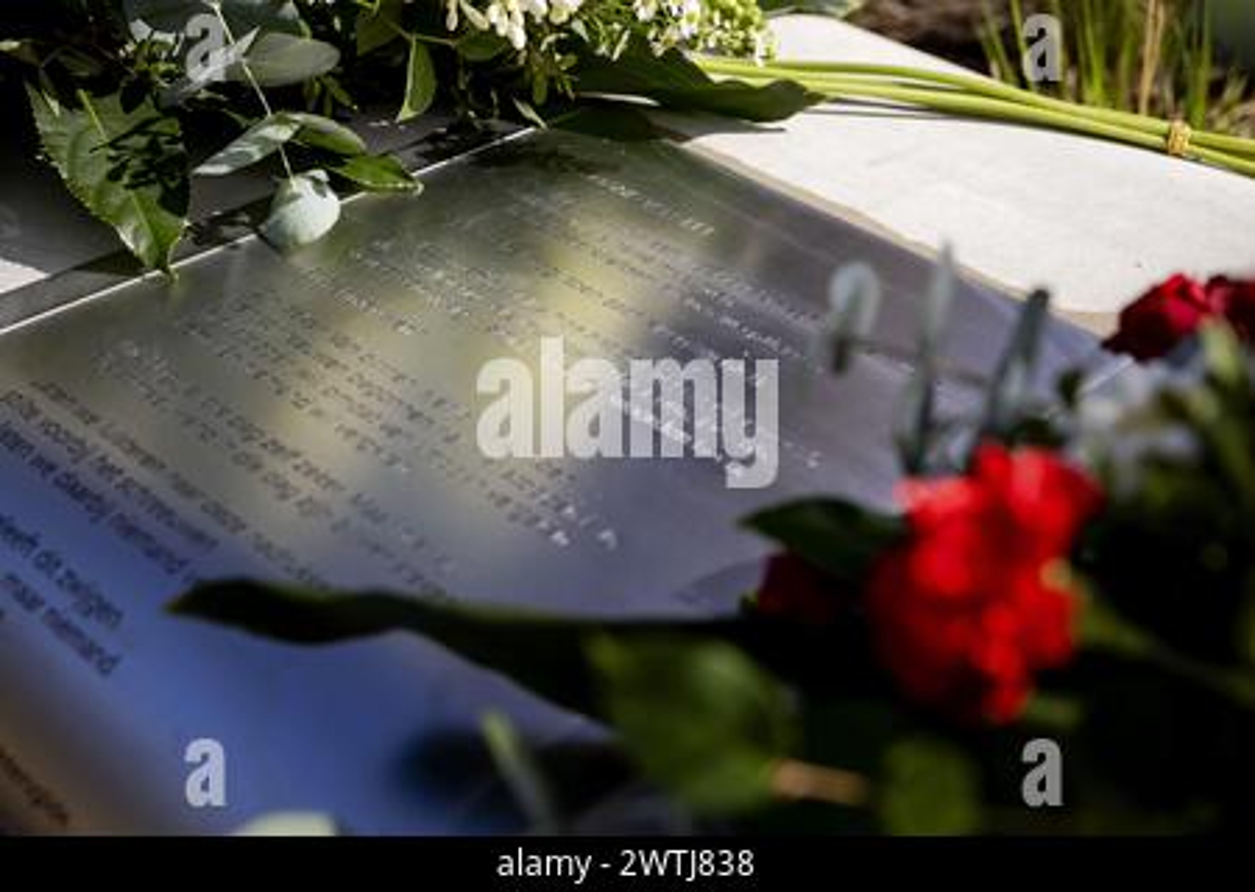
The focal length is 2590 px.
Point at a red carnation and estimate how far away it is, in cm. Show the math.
Position in the image: (983, 583)
Edge pixels: (935, 706), (1033, 450)
Apparent span = sqrt((1033 - 935)**2 + (706 - 450)**2) = 274 px
True span ~ 7.0 cm
Depth = focal length * true span / apparent span = 2590 * 7.0 / 274 = 66.2 cm
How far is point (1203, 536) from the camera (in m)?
0.71
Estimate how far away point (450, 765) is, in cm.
88.2
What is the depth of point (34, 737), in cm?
91.5
